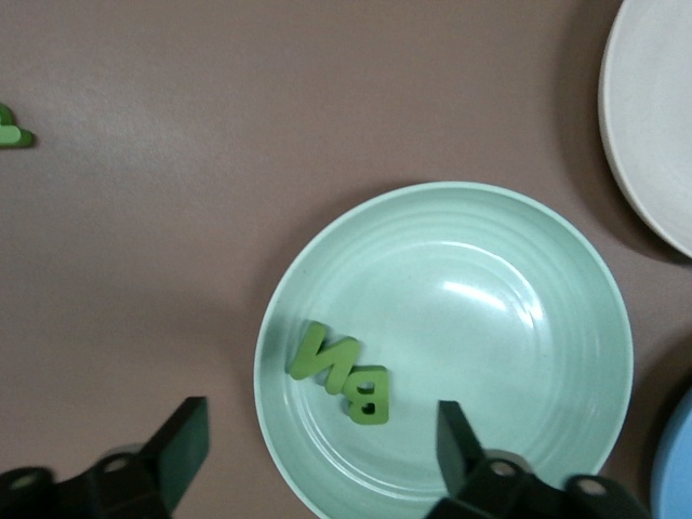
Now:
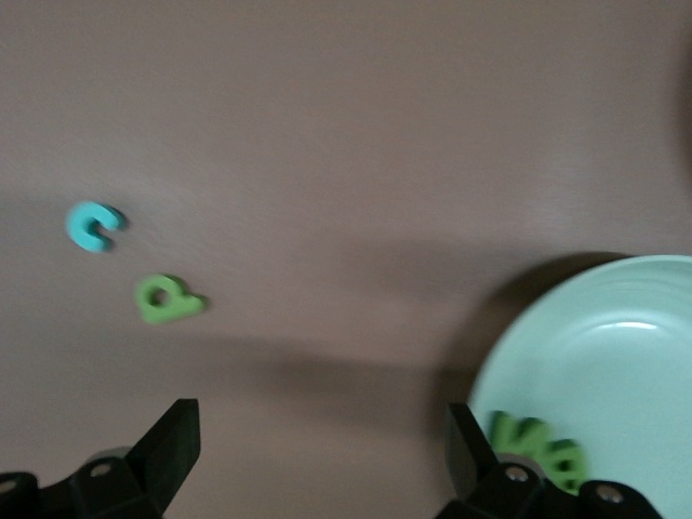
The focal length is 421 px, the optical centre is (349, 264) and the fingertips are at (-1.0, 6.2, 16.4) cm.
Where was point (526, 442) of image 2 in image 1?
[327, 352]
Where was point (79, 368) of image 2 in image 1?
out of view
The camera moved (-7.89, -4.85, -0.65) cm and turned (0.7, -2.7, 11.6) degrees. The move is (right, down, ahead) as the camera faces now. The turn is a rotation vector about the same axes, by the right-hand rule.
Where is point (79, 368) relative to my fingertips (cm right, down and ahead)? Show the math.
In image 1: out of view, so can't triangulate
Depth by eye ≈ 22.9 cm
Right of the camera ≈ -14.9 cm
Down from the camera ≈ 5.7 cm
From the fingertips = (right, down, depth) − fingertips = (-14.9, 5.7, 22.9) − (-1.0, 6.2, 16.4) = (-13.9, -0.5, 6.5) cm
Between the fingers? no
